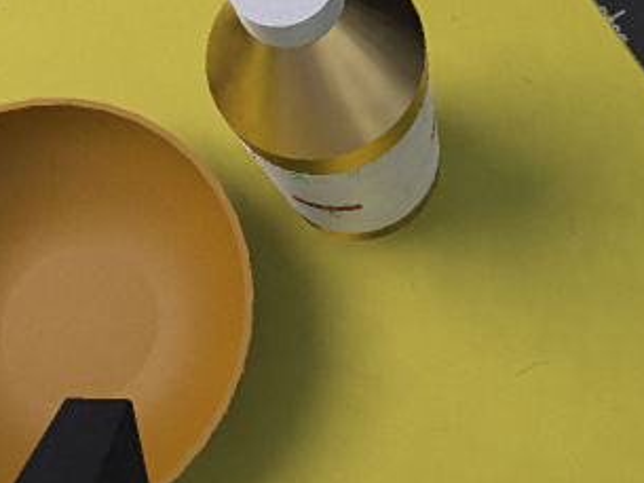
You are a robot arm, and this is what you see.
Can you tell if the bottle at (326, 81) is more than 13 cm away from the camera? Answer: Yes
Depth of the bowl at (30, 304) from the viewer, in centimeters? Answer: 40.4
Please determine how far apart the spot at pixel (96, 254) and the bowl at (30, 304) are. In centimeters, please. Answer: 3.5
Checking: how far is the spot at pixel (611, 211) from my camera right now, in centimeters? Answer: 37.4
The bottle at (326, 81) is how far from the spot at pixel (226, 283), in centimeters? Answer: 13.7
